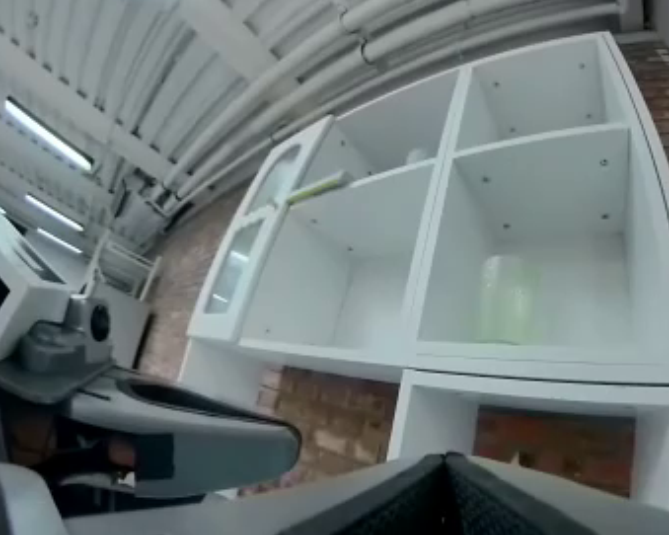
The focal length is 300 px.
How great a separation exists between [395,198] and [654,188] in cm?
41.9

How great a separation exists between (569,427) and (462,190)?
445 millimetres

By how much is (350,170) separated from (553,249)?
0.596 m

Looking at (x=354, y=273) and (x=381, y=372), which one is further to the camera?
(x=354, y=273)

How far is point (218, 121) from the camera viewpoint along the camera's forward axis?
192.7 centimetres

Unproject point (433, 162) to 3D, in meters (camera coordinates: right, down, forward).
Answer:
(0.145, -0.168, 0.444)

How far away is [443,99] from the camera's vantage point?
0.636 m

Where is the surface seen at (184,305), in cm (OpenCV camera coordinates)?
(-100.9, 22.7, 205.6)

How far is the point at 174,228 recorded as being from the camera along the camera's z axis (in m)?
3.806

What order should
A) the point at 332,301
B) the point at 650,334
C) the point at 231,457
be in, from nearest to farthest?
the point at 231,457 → the point at 650,334 → the point at 332,301

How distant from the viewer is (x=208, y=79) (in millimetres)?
2137

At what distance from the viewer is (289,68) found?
4.616ft

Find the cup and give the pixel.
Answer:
(506, 301)

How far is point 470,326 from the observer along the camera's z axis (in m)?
0.414

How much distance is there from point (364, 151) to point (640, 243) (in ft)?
2.528

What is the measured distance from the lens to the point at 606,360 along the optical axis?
0.165 metres

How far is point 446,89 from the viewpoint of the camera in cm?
61.0

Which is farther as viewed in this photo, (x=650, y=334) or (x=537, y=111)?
(x=537, y=111)
